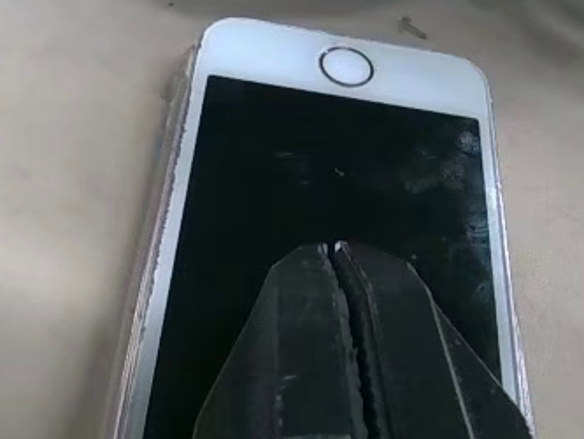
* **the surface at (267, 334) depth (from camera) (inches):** 3
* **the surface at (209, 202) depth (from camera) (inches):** 4
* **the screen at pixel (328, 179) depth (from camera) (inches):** 5
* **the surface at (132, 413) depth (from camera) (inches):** 4
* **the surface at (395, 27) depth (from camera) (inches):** 6
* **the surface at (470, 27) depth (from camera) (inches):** 7
